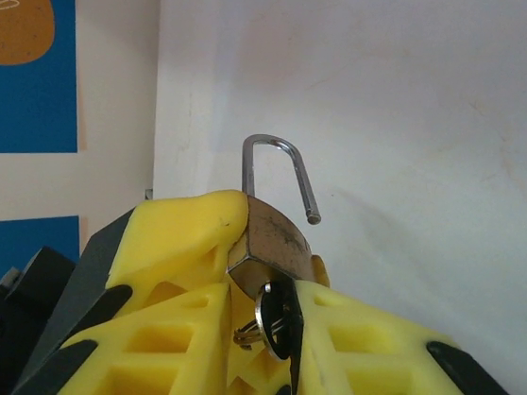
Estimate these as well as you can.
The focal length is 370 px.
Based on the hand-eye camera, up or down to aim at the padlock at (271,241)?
up
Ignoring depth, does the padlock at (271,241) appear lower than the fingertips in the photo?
no
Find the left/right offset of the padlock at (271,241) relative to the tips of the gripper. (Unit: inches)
0.1 inches right
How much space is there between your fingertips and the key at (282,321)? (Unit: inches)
0.3 inches
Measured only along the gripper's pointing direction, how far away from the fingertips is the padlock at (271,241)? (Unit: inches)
0.3 inches
